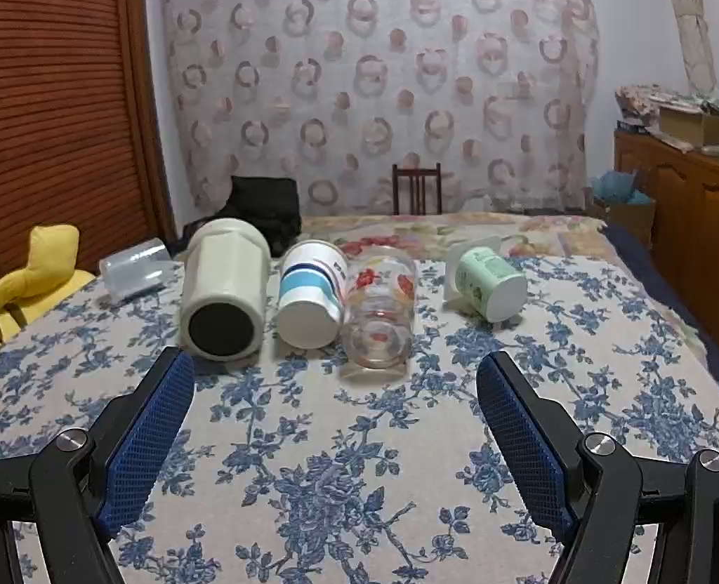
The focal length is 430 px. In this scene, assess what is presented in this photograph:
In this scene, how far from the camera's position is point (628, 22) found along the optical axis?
5.256 feet

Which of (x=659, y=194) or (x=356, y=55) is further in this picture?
(x=356, y=55)

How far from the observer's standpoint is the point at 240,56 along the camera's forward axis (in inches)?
77.15

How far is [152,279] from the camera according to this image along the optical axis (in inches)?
19.31

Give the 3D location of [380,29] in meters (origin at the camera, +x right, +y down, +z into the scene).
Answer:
(0.117, -1.276, 1.841)

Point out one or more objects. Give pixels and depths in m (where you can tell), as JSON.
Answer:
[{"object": "blue-flowered bedspread", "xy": [347, 474], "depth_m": 0.242}, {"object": "green mug", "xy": [487, 282], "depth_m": 0.360}, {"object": "large cream tumbler", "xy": [225, 291], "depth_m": 0.323}, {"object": "clear plastic cup", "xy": [133, 269]}]

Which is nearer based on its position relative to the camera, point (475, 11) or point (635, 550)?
point (635, 550)

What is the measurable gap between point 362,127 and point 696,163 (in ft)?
5.192

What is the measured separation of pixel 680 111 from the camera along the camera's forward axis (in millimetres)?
1273

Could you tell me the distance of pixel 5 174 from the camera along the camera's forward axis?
72.9 cm

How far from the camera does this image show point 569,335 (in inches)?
13.55

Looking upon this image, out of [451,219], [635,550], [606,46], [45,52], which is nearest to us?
[635,550]

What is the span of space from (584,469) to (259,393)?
27.4 cm

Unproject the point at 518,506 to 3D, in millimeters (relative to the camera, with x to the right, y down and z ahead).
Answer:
(87, 120, 206)

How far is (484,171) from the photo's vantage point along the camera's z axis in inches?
82.09

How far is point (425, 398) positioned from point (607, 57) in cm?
226.4

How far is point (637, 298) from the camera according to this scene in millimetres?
377

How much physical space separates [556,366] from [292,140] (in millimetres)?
2073
